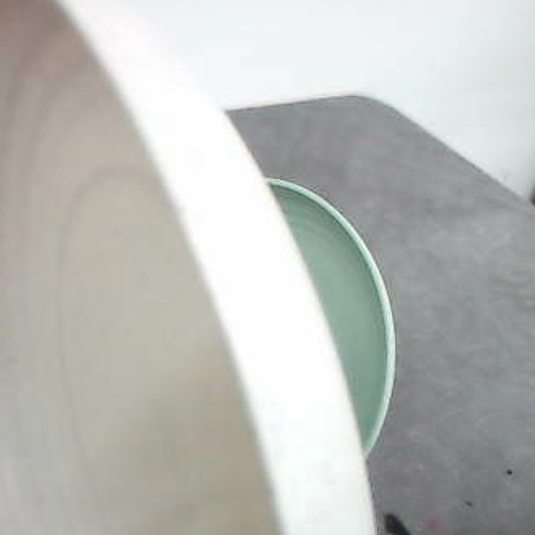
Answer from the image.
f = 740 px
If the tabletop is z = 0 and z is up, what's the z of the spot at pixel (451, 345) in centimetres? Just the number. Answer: 0
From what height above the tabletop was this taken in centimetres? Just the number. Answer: 39
